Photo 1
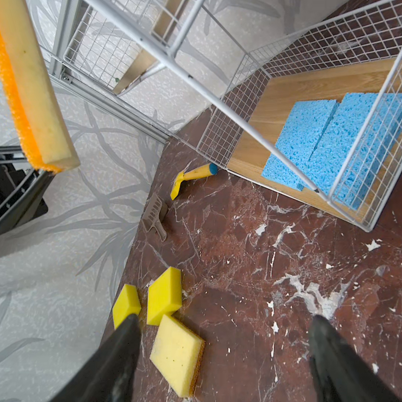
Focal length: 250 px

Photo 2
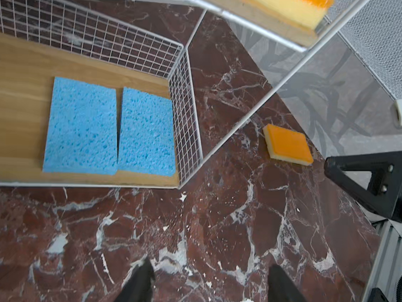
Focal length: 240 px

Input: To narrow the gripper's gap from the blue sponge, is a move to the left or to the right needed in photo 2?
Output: Left.
